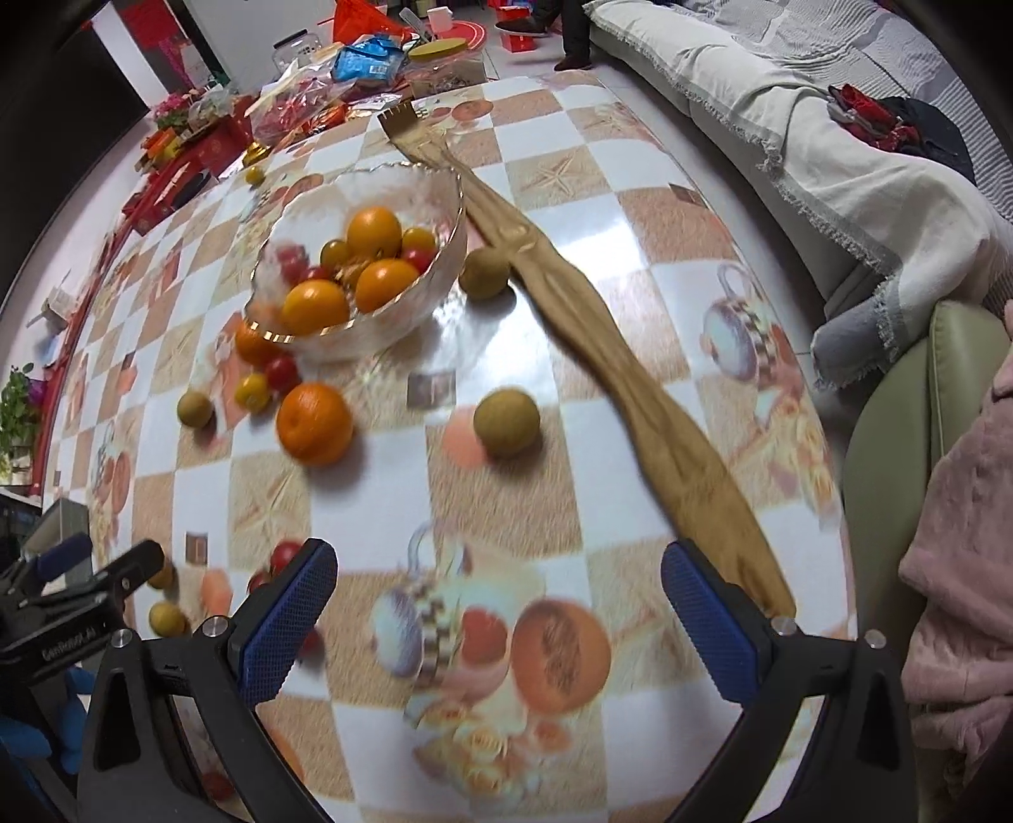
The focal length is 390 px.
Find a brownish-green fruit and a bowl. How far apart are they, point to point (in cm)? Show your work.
Brownish-green fruit: at (508, 418), depth ≈ 15.2 cm
Bowl: at (423, 195), depth ≈ 19.9 cm
Difference in the image plane ≈ 14.4 cm
Depth difference = 19.9 - 15.2 = 4.7 cm
Straight-line distance = √(difference in the image plane² + depth difference²) = √(14.4² + 4.7²) = 15.1 cm
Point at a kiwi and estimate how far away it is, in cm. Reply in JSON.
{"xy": [483, 278], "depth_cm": 18.2}
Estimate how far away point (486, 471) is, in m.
0.168
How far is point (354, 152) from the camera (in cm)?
27.9
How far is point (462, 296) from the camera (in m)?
0.200
